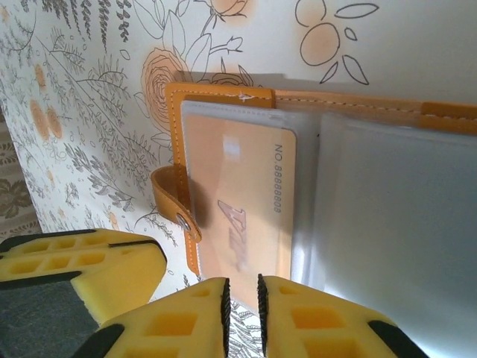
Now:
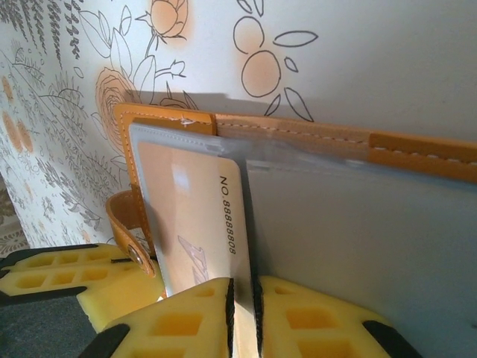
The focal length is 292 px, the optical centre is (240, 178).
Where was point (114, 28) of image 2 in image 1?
[170, 10]
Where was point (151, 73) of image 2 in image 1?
[206, 50]
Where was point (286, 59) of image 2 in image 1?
[346, 29]
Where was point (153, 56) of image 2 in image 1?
[209, 34]
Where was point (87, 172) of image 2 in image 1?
[122, 153]
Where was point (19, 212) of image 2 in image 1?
[36, 201]
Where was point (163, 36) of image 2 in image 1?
[222, 15]
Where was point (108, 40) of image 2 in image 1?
[162, 22]
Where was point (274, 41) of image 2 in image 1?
[336, 14]
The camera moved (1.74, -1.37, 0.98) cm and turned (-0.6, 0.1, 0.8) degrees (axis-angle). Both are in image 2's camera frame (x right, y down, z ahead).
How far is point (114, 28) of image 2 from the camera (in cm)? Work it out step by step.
In image 1: (170, 10)
Lens distortion: small
Corrected for the turn = (170, 10) rotated by (0.6, -0.1, -0.8) degrees = (167, 7)
Disparity in x = 167 − 114 = 53 px
Pixels from centre = 167 − 240 = -73 px
Depth = (focal length × move right − pixels from centre × move ahead) ÷ disparity = (292 × 1.74 − (-73) × 0.98) ÷ 53 = (508.08 − (-71.54)) ÷ 53 = 579.62 ÷ 53 = 10.9 cm
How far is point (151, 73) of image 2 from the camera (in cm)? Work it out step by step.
In image 1: (206, 50)
Lens distortion: small
Corrected for the turn = (206, 50) rotated by (0.6, -0.1, -0.8) degrees = (204, 47)
Disparity in x = 204 − 151 = 53 px
Pixels from centre = 204 − 240 = -36 px
Depth = (focal length × move right − pixels from centre × move ahead) ÷ disparity = (292 × 1.74 − (-36) × 0.98) ÷ 53 = (508.08 − (-35.28)) ÷ 53 = 543.36 ÷ 53 = 10.3 cm
